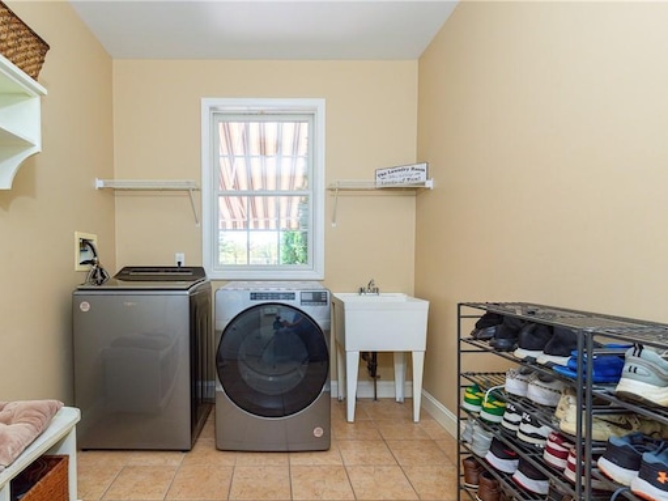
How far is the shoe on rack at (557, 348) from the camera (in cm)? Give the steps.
Opposite edges: (568, 329), (551, 365)
Physical size ~ 11.5 cm
Apparent size = sqrt((568 - 551)**2 + (365 - 329)**2) = 40 px
Focal length ~ 390 px
Depth = focal length * physical size / apparent size = 390 * 11.5 / 40 = 112.1 cm
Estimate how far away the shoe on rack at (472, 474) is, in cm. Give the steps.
Opposite edges: (472, 456), (472, 489)
Physical size ~ 13.4 cm
Apparent size = 489 - 456 = 33 px
Depth = focal length * physical size / apparent size = 390 * 13.4 / 33 = 158.4 cm
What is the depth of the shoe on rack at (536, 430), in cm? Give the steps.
Opposite edges: (519, 423), (546, 439)
Physical size ~ 9.8 cm
Apparent size = sqrt((546 - 519)**2 + (439 - 423)**2) = 31 px
Depth = focal length * physical size / apparent size = 390 * 9.8 / 31 = 123.3 cm
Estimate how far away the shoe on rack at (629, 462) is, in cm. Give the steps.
Opposite edges: (641, 432), (608, 478)
Physical size ~ 12.9 cm
Apparent size = sqrt((641 - 608)**2 + (478 - 432)**2) = 57 px
Depth = focal length * physical size / apparent size = 390 * 12.9 / 57 = 88.3 cm
